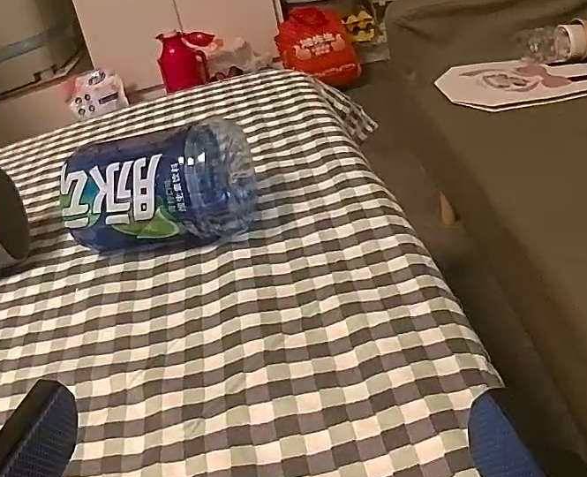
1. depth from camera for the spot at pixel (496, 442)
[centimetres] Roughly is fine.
10
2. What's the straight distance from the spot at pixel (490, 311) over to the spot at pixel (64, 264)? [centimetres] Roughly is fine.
70
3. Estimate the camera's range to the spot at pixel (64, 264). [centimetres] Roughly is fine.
34
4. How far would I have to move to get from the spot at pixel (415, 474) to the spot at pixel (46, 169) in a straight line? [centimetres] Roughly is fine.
43
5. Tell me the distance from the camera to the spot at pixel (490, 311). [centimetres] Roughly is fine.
85
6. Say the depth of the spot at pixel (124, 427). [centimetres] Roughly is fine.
23
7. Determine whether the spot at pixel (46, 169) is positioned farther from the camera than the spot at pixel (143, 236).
Yep
